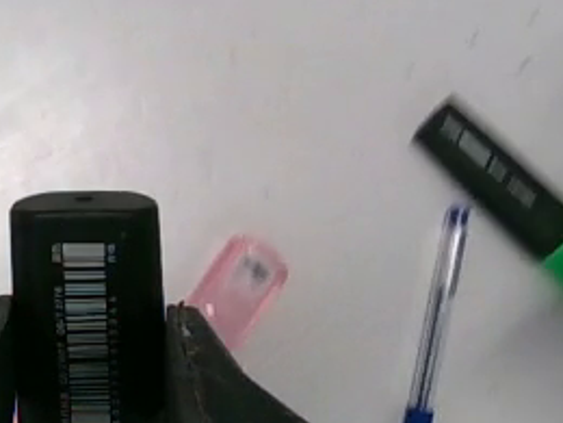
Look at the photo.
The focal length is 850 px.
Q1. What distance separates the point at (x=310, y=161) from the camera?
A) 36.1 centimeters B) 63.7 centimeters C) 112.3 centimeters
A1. A

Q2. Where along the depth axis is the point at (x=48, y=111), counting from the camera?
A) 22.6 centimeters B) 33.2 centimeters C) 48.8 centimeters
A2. B

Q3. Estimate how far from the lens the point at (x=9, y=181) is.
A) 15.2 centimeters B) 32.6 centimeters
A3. B

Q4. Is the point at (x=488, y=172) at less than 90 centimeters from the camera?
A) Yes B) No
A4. A

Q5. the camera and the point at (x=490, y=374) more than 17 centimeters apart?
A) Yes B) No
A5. A

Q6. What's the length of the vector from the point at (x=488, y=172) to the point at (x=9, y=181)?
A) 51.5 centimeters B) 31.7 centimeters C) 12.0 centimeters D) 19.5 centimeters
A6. D

